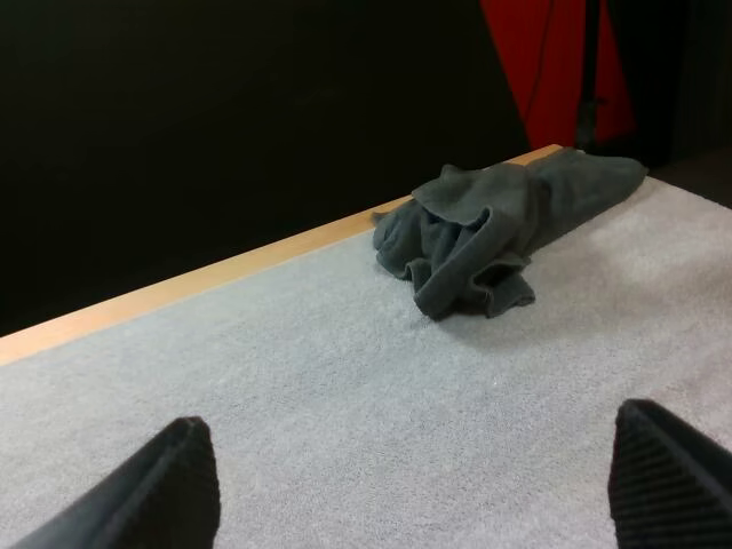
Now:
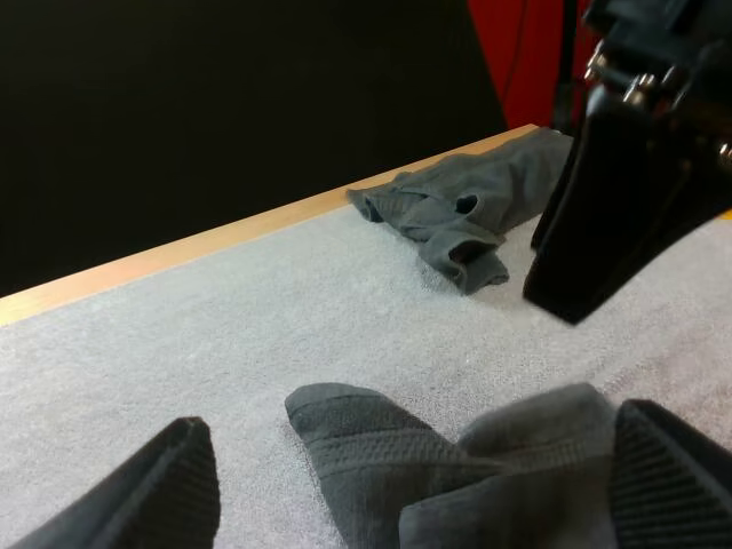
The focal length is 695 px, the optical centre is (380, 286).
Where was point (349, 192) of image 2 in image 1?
[374, 215]
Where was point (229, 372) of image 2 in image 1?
[258, 396]
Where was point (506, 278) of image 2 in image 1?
[532, 299]
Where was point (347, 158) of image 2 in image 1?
[371, 181]
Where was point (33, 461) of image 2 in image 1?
[67, 487]
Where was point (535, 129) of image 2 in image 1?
[559, 149]
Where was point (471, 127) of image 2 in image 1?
[494, 148]
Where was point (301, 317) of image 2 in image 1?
[328, 341]
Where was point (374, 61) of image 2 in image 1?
[397, 85]
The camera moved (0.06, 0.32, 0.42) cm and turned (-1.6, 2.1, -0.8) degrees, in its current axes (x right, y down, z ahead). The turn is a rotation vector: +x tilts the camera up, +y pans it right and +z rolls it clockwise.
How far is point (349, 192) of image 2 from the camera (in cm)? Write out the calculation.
In image 1: (374, 215)
Lens distortion: small
With the camera's turn undone = (374, 215) rotated by (1.6, -2.1, 0.8) degrees = (350, 195)
Disparity in y = 195 - 192 = 3 px, too small to triangulate
Estimated depth ≈ 85.6 cm
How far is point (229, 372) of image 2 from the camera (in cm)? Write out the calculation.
In image 1: (258, 396)
Lens distortion: small
With the camera's turn undone = (258, 396) rotated by (1.6, -2.1, 0.8) degrees = (231, 375)
Disparity in y = 375 - 372 = 3 px, too small to triangulate
Estimated depth ≈ 59.9 cm
